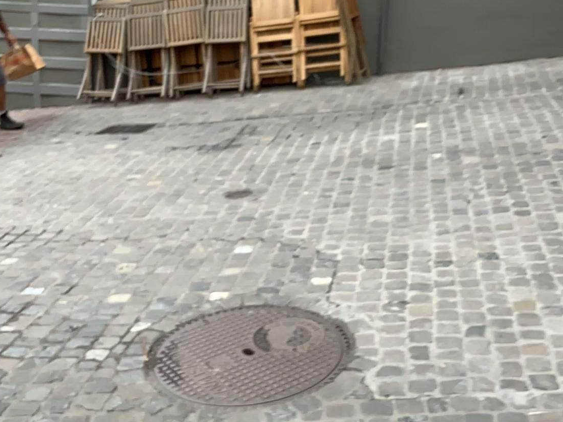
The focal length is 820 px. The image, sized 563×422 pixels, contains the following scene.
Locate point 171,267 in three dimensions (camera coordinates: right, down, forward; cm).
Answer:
(-50, 26, 372)

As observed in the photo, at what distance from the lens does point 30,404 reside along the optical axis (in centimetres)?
268

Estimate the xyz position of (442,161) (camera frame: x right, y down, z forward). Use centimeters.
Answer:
(93, -29, 475)

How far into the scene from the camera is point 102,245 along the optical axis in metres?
4.09

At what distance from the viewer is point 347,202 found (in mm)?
4310

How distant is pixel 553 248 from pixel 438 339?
93 cm

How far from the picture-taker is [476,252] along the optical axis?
355cm

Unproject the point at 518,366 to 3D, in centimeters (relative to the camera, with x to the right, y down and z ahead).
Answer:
(76, 50, 267)

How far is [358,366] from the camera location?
2.75 metres

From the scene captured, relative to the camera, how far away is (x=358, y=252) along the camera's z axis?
367cm

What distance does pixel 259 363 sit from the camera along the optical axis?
2830 mm

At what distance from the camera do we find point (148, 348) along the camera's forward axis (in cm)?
300

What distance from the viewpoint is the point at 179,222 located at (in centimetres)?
432
